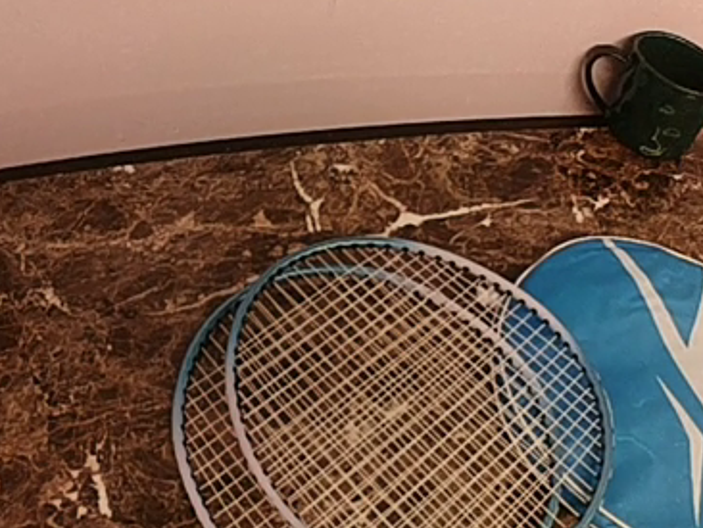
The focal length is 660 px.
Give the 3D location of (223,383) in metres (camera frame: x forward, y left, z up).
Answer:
(0.379, 0.075, -0.070)

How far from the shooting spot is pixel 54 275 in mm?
420

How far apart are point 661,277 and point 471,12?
0.798 ft

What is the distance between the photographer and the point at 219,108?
1.637ft

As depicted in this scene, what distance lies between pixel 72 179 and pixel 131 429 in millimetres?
212

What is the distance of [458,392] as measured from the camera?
1.266ft

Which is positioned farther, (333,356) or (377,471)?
(333,356)

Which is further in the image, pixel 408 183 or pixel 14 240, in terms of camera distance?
pixel 408 183

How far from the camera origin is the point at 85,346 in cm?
39.1

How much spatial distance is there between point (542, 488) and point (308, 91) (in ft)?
1.107

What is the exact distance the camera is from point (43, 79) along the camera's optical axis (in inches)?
17.33

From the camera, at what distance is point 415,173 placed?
502 mm

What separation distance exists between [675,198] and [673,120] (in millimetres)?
67

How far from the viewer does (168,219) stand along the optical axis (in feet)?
1.497

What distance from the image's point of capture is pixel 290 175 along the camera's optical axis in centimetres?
48.9

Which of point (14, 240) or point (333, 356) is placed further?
point (14, 240)

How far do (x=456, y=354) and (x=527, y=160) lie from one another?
20.2cm

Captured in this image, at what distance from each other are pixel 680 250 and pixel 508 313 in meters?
0.184

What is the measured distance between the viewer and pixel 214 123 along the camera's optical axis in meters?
0.510

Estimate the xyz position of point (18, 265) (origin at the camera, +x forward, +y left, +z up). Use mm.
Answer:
(422, 233, -1)

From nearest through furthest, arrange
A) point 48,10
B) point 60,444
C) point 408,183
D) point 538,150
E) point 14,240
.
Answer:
point 60,444 → point 48,10 → point 14,240 → point 408,183 → point 538,150

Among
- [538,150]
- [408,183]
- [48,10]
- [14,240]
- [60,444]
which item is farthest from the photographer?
[538,150]

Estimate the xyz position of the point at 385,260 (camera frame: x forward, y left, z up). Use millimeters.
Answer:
(433, -22, 3)
